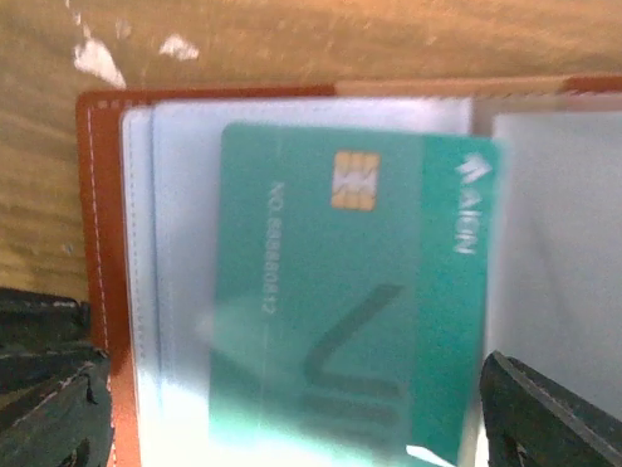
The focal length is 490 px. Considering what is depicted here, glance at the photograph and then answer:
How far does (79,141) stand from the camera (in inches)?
4.32

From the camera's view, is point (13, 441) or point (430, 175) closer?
point (13, 441)

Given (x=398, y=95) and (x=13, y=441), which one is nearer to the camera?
(x=13, y=441)

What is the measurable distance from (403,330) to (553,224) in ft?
0.115

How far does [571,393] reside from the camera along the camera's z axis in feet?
0.254

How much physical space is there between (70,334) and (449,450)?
8.8cm

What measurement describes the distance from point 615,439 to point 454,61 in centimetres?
7.3

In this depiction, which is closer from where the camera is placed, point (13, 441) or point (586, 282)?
point (13, 441)

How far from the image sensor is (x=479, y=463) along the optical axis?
104 mm

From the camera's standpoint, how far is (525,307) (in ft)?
0.321

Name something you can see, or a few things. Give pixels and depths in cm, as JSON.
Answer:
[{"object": "teal credit card", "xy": [342, 306], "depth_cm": 10.1}]

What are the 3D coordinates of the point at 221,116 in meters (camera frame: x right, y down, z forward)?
(-0.018, -0.024, 0.099)

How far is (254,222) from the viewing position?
10.1 cm

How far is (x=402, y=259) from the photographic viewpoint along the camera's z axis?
0.321ft

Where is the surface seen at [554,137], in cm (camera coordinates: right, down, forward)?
(4.6, -1.8, 9.4)

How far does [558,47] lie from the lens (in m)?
0.100

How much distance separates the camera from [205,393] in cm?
10.9

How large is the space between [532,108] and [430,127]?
0.067 feet
